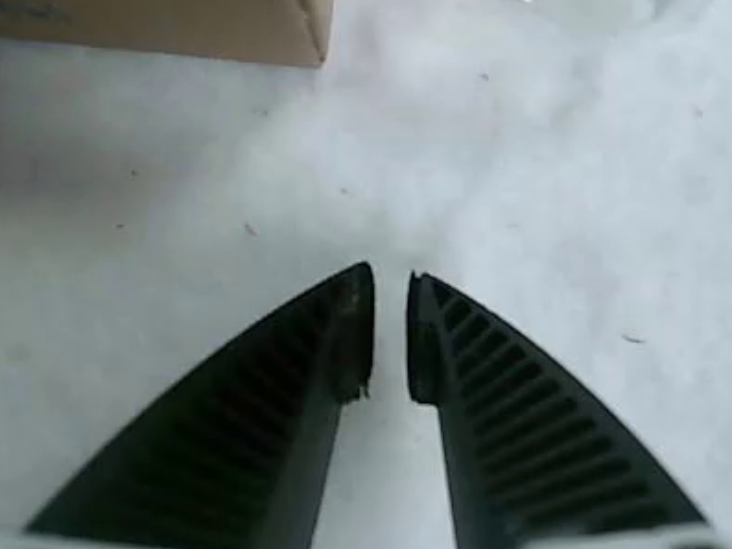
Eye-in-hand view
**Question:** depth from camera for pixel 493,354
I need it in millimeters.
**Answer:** 116 mm

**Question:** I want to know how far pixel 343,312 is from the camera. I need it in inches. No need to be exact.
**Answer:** 5 in

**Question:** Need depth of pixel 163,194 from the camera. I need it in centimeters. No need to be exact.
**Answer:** 15 cm

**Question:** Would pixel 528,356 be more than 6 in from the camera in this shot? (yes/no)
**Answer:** no

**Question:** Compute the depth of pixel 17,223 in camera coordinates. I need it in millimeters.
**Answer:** 155 mm

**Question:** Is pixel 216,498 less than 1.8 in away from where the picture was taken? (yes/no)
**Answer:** no

